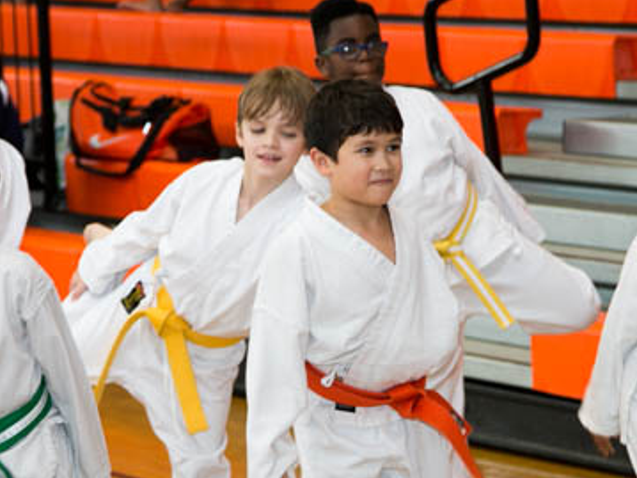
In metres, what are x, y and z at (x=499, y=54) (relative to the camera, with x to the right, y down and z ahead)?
(0.70, -0.72, 12.37)

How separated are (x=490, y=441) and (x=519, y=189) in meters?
2.08

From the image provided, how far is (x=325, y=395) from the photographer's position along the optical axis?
584 centimetres

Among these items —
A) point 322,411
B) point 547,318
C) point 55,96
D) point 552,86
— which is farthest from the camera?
point 55,96

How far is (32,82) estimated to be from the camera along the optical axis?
1390 centimetres

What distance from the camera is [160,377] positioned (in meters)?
7.15

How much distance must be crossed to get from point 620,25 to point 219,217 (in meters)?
6.24

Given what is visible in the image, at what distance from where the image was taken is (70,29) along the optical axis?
15.9 meters

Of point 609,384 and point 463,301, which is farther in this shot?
point 463,301

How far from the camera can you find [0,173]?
23.5 ft

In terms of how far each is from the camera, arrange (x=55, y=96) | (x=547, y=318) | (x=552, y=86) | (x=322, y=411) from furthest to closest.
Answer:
(x=55, y=96) > (x=552, y=86) > (x=547, y=318) > (x=322, y=411)

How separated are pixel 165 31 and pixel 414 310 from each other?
925 centimetres

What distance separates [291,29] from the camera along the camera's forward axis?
13790mm

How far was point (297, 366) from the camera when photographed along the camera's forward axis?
18.5 feet

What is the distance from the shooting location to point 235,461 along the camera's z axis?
1002 cm

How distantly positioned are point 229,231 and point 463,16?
7157 mm

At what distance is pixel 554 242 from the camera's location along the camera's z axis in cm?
1138

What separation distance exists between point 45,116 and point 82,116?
7.4 inches

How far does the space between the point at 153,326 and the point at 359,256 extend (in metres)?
1.42

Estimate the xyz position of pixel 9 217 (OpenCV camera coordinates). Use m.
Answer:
(-0.69, -0.05, 7.10)

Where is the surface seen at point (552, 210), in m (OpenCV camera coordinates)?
(0.83, -0.10, 11.34)

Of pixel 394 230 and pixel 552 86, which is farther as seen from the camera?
pixel 552 86

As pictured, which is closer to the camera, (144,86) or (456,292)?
(456,292)
